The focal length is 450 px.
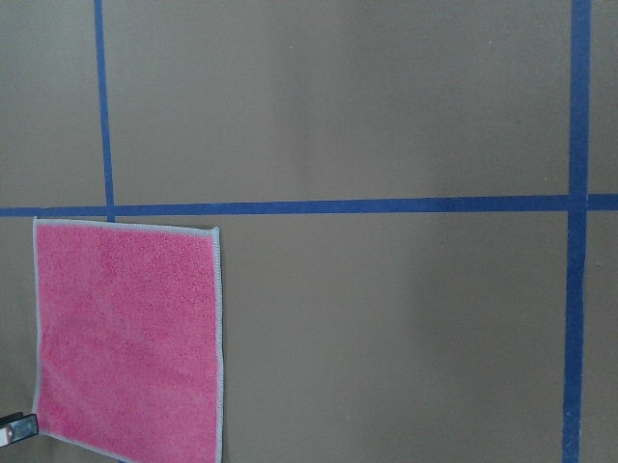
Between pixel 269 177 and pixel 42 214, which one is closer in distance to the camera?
pixel 269 177

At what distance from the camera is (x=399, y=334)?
12.79 inches

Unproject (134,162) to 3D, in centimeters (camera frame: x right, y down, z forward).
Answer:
(-16.4, -6.4, 41.9)

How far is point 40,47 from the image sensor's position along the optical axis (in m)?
0.464

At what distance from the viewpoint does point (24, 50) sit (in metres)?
0.474

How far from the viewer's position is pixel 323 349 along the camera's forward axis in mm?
351

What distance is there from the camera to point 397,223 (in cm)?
32.0

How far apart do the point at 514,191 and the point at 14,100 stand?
511 millimetres

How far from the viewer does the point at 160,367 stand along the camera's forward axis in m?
0.419

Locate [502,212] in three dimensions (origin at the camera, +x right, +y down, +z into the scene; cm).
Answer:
(12.6, -1.1, 29.1)

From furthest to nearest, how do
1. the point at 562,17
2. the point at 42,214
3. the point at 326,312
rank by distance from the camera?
the point at 42,214 > the point at 326,312 > the point at 562,17

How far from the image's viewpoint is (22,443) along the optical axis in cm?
51.9

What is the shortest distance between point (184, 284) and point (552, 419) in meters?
0.302

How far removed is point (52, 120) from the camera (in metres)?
0.462

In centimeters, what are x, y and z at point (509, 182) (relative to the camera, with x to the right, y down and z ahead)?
(13.0, -3.1, 28.8)

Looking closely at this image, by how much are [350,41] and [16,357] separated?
50.2 cm

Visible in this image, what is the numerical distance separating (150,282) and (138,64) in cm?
20.2

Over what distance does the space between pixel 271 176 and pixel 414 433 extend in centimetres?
22.3

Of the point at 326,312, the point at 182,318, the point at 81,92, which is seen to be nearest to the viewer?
the point at 326,312

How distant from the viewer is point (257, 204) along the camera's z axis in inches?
14.46

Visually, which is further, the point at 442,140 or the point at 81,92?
the point at 81,92

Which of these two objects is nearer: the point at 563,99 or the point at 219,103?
the point at 563,99

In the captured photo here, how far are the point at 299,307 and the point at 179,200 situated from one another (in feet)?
0.485
